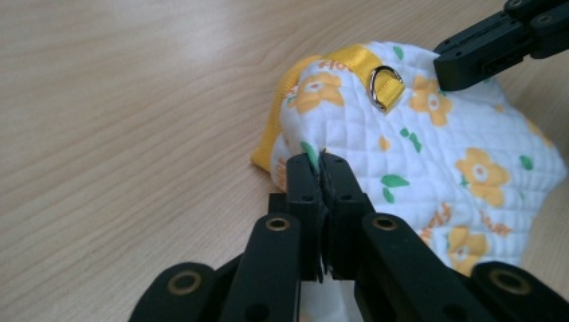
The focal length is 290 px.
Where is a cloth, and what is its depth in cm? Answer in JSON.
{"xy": [456, 164], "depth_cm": 13.3}
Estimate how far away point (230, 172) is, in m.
0.175
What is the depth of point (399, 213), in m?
0.097
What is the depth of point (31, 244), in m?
0.137
